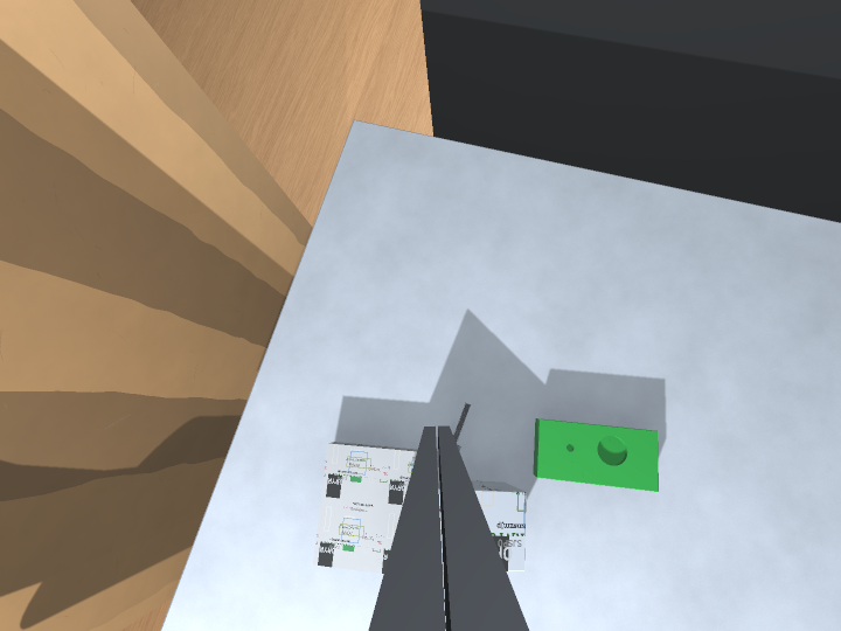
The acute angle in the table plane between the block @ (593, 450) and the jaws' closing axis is 7°.
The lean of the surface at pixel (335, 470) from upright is 90°.
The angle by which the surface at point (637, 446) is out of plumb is 90°.
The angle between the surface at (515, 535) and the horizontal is 19°.
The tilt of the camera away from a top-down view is 14°.
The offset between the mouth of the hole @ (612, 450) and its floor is 0.5 centimeters.
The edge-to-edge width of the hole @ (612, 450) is 2.3 centimeters.
